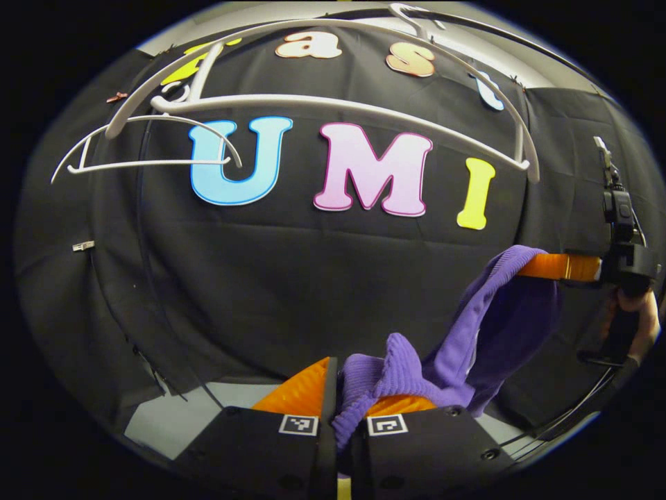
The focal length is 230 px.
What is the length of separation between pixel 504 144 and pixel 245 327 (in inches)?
47.63

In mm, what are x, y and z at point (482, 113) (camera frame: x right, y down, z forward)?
(528, -565, 512)

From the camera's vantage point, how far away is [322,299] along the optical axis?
689mm

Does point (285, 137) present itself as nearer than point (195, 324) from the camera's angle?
Yes

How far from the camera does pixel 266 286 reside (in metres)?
0.663

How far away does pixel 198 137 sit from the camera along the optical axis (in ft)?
1.677

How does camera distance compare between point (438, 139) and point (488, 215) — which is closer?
point (438, 139)

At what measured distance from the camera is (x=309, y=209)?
60.9 cm

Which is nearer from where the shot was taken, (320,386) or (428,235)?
(320,386)

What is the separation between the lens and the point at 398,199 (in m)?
0.628

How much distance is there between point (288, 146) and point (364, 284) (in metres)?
0.522

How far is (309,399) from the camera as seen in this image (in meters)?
0.081

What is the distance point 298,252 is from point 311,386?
0.559 m

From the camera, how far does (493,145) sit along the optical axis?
1.792 feet

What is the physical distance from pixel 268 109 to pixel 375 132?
33.1 centimetres

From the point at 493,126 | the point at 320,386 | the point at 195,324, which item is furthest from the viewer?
the point at 195,324

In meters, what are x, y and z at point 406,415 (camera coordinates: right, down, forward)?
(0.028, 0.074, 0.061)

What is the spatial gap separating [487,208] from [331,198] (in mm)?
564

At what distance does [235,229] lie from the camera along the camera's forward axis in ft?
1.984

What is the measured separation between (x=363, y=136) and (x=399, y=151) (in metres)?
0.117

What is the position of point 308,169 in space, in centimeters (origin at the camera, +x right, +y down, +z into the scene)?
(-7.0, -25.3, 58.0)

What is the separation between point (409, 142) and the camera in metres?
0.572

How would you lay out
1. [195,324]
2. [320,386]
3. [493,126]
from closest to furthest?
[320,386], [493,126], [195,324]
